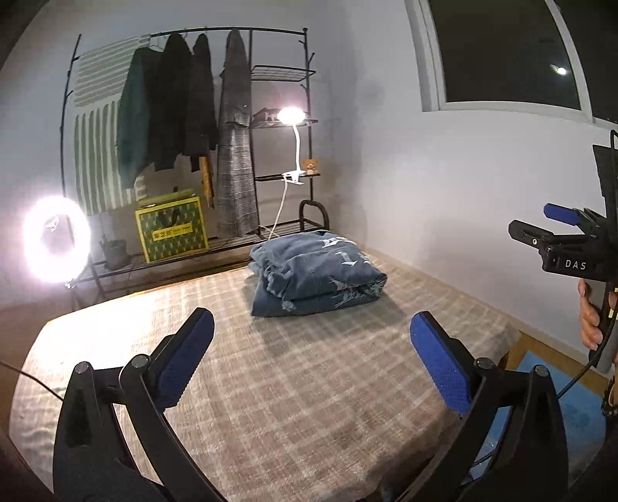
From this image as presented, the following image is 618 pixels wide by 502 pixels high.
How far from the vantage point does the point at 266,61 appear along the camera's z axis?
1.257 metres

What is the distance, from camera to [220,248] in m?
1.163

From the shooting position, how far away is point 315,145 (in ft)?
5.662

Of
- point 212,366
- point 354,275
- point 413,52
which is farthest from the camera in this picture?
point 413,52

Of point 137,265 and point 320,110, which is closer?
point 137,265

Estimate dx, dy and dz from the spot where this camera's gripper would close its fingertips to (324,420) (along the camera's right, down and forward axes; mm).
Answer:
(20, 205, 132)

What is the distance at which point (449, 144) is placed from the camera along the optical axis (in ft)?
2.907

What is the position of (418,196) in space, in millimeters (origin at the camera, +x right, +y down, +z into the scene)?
(567, -258, 1137)

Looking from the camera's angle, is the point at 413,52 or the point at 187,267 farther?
the point at 187,267

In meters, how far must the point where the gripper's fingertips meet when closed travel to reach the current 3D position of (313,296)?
0.383

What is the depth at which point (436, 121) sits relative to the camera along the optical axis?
2.980 feet

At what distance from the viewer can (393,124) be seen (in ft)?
3.821

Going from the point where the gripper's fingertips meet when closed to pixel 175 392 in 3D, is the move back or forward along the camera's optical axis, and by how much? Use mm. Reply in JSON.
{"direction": "back", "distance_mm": 66}

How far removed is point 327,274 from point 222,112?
2.463ft

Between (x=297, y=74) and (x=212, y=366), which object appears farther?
(x=297, y=74)

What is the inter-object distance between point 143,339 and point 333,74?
1.956 meters

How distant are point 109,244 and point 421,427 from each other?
4.721ft

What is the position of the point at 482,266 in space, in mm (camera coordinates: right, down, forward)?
(764, 91, 853)

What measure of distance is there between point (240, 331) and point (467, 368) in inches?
17.93

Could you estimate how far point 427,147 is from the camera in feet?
3.286

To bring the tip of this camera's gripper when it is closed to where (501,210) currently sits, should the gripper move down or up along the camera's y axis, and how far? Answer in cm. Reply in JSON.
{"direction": "up", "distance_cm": 17.6}

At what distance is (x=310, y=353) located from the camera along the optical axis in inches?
15.50

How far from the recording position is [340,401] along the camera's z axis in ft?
0.961

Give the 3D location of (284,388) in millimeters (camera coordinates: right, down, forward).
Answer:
(-40, 221, 319)

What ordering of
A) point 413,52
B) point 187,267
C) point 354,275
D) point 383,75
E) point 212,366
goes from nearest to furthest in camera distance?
point 212,366 → point 354,275 → point 413,52 → point 383,75 → point 187,267

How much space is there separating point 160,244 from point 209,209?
30.5 cm

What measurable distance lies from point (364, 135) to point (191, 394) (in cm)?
156.0
